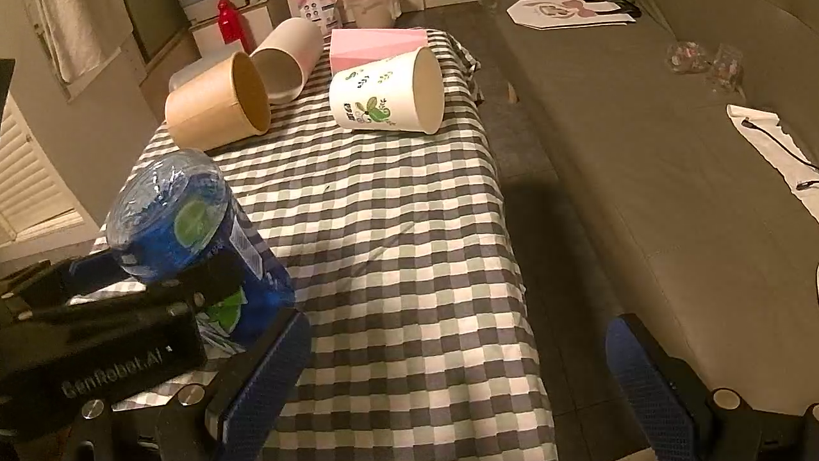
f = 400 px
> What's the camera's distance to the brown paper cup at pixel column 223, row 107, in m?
0.299
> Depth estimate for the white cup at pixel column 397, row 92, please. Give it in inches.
11.1
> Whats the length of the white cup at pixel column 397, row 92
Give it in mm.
94
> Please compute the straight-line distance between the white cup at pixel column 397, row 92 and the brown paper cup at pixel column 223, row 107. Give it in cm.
16.5
